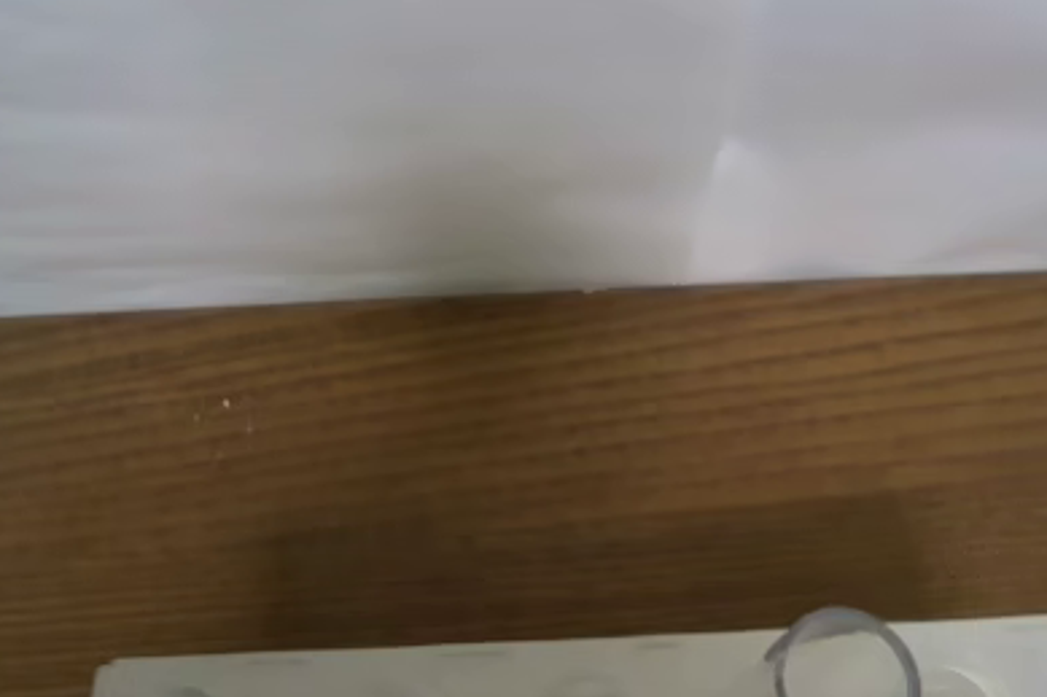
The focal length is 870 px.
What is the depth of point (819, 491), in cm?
25.7
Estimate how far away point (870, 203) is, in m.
0.264
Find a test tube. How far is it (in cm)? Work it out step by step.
Location: (827, 692)
Edge pixels: (735, 678), (918, 686)
Apparent size = √((918 - 735)² + (686 - 678)²) = 183 px
Real size ≈ 2.9 cm
Depth = focal length × real size / apparent size = 870 × 2.9 / 183 = 13.8 cm
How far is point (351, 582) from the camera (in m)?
0.243
